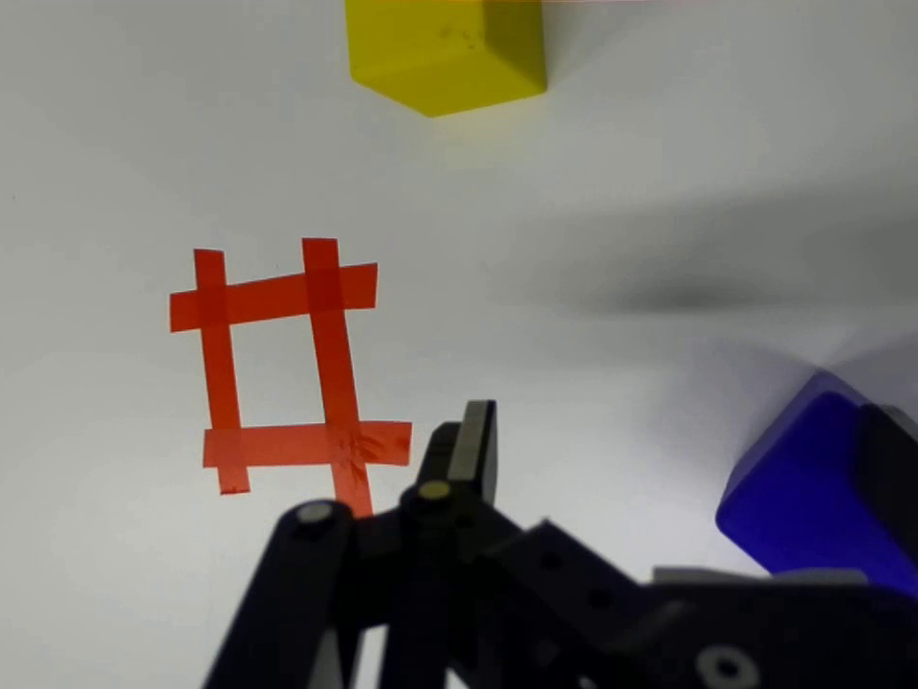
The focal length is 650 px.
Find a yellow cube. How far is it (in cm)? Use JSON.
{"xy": [446, 54], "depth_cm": 19.9}
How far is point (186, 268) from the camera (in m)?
0.310
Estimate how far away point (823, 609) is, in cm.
8.2
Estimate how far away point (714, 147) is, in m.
0.220
